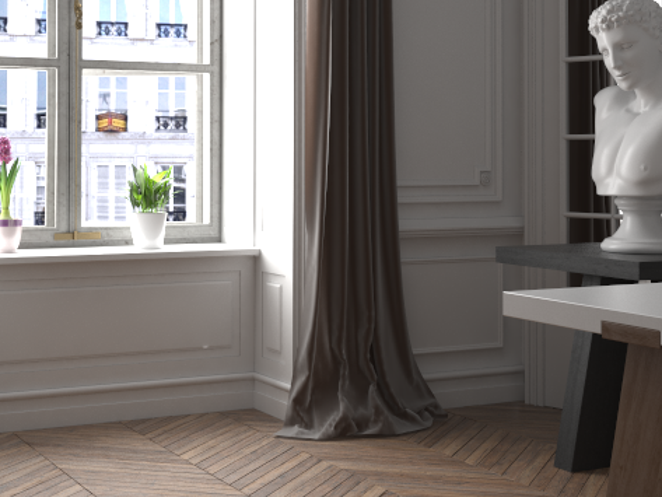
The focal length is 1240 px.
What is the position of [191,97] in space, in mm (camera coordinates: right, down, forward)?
(-962, -1038, 8421)

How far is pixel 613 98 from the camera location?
4631 millimetres

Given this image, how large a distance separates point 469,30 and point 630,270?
5.66ft

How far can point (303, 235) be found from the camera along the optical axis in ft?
16.6

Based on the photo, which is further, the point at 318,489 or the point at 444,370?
the point at 444,370

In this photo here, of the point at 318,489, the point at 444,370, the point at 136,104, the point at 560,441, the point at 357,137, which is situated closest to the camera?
the point at 318,489

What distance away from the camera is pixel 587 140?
5.32 meters

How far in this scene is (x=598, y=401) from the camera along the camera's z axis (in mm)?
4452

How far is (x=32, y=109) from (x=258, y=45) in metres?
3.22

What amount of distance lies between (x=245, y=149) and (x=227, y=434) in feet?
4.15

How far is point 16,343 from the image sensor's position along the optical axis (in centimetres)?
489

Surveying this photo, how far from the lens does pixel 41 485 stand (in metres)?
4.13

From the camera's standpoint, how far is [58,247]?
17.3 ft

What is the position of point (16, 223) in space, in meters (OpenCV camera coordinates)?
(-1.27, -0.10, 4.95)

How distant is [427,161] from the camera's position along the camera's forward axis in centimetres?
538

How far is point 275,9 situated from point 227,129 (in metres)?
0.68

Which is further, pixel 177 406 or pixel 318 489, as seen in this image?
pixel 177 406

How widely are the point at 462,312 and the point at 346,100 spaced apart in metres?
1.14

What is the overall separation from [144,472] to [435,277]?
169 cm

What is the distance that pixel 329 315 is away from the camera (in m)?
5.04

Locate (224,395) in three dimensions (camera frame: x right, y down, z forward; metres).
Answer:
(-0.46, 0.62, 5.34)

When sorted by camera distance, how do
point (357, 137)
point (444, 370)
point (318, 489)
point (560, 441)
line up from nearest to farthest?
point (318, 489) < point (560, 441) < point (357, 137) < point (444, 370)

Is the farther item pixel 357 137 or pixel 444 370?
pixel 444 370
